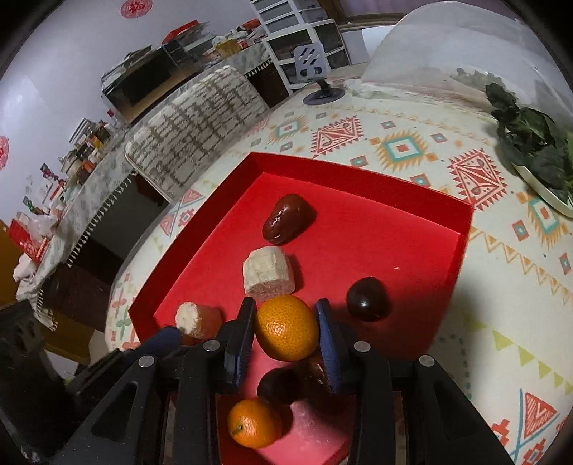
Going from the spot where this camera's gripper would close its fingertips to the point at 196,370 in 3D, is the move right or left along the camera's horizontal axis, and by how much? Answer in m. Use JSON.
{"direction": "left", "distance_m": 0.031}

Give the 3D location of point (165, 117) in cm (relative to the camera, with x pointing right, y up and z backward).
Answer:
(-29.1, 32.2, -42.0)

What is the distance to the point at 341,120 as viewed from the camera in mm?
272

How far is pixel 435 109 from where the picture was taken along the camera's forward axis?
214 mm

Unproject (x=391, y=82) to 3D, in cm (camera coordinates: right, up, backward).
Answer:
(18.0, 27.5, -25.6)

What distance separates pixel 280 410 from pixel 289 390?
2.9 cm

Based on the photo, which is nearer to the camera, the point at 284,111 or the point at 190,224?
the point at 190,224

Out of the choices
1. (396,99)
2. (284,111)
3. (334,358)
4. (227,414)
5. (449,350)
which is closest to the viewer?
(334,358)

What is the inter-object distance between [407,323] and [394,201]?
96 mm

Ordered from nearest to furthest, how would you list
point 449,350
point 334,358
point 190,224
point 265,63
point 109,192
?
point 334,358, point 449,350, point 190,224, point 109,192, point 265,63

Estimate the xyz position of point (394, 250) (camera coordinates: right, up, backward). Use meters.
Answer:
(0.083, -0.003, -0.150)

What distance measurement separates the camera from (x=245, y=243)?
8.43 inches

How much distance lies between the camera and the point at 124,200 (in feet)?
3.963

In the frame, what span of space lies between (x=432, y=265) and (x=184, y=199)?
343 mm

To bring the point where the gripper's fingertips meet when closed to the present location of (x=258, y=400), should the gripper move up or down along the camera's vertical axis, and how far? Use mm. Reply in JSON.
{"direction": "down", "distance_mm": 62}

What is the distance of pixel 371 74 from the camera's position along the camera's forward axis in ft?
0.879

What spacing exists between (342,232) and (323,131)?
0.581 ft

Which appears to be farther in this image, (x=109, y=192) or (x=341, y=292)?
(x=109, y=192)

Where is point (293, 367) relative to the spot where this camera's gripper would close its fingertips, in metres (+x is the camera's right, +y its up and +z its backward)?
(0.006, -0.044, -0.003)

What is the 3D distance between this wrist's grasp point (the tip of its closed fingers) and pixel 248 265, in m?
0.045

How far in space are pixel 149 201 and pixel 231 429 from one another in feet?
5.278

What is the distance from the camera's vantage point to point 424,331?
0.114m

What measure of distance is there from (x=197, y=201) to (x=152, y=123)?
324 mm

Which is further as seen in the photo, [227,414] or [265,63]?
[265,63]

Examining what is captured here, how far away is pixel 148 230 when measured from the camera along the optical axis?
0.331 meters

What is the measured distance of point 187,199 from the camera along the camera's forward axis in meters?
0.321

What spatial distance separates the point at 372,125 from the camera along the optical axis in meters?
0.242
